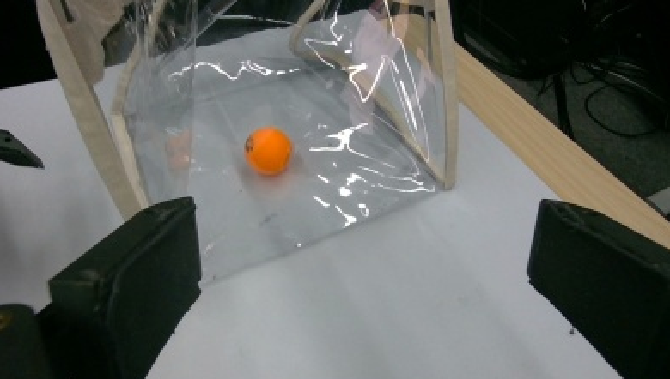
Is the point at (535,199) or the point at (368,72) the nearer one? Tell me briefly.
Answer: I'd say the point at (535,199).
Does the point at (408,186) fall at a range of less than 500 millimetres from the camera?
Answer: yep
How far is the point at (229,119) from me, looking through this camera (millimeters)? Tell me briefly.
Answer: 369 millimetres.
